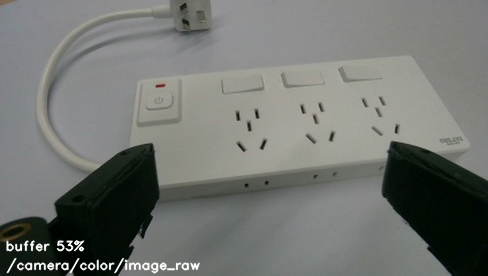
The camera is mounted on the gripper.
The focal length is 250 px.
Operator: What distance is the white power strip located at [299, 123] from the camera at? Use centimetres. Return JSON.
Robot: {"result_cm": 16.4}
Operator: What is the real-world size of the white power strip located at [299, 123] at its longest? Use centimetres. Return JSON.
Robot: {"result_cm": 21.3}
